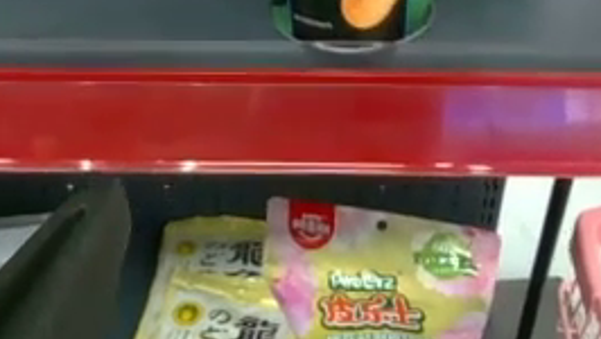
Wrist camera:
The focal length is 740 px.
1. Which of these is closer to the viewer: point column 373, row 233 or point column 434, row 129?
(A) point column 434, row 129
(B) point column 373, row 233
A
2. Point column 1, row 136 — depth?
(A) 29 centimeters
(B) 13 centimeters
A
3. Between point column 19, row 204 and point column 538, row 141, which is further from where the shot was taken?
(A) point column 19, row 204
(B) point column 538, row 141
A
